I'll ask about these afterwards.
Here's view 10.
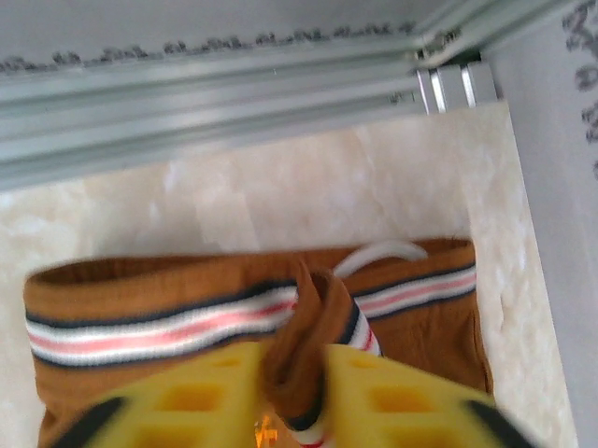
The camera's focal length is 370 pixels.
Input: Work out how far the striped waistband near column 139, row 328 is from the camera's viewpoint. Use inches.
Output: 5.0
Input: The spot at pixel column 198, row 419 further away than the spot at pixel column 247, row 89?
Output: No
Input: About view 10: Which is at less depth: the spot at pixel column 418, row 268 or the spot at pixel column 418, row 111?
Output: spot at pixel column 418, row 268
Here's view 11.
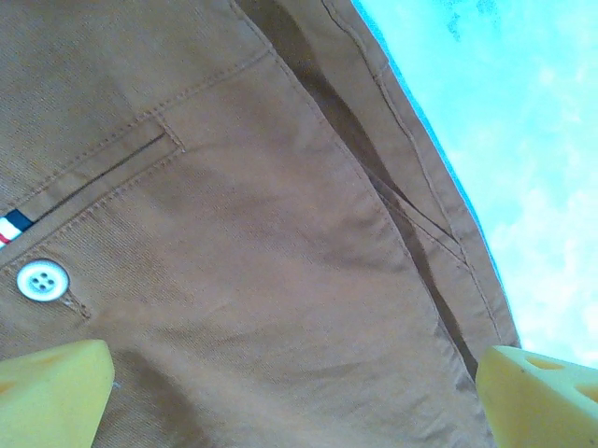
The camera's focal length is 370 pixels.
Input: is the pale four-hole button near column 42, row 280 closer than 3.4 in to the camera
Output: No
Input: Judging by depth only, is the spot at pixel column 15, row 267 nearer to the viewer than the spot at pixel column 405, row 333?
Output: Yes
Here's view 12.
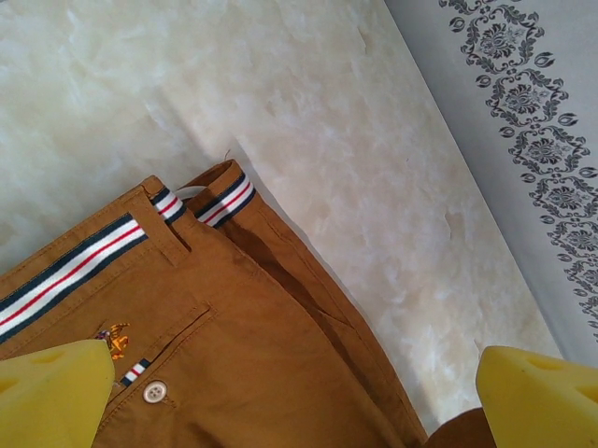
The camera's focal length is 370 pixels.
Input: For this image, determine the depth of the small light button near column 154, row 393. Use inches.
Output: 9.6
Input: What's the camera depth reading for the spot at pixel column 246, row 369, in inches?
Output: 10.6
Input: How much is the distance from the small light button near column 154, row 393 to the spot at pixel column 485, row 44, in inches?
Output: 15.6
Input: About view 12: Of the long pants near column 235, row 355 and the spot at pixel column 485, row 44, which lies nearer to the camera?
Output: long pants near column 235, row 355
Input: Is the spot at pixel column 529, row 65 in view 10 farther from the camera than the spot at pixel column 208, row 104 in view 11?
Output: Yes
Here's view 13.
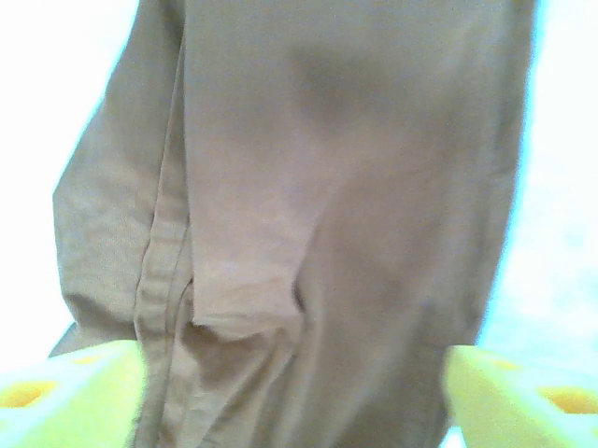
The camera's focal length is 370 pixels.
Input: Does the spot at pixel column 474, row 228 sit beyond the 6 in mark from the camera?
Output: Yes
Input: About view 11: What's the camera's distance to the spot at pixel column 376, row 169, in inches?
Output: 6.9
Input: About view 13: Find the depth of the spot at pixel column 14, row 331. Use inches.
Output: 8.3
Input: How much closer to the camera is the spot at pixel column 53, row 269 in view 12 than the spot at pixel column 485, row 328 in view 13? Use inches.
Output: 3.2
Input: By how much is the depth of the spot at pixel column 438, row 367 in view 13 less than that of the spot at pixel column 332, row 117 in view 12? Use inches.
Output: 3.6
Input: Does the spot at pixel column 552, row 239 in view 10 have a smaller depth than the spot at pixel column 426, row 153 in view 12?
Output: Yes
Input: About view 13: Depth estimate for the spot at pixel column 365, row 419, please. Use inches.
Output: 9.2
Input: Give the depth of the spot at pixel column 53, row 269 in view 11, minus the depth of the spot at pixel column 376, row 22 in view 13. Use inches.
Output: -2.5
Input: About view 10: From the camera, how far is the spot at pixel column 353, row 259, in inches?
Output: 8.1
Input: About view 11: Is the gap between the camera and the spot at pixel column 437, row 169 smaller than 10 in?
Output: Yes
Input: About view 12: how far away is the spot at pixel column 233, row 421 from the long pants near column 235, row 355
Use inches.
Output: 2.2
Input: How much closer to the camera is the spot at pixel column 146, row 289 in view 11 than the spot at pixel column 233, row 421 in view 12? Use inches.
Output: 4.7
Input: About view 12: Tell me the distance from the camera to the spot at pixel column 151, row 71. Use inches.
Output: 10.3
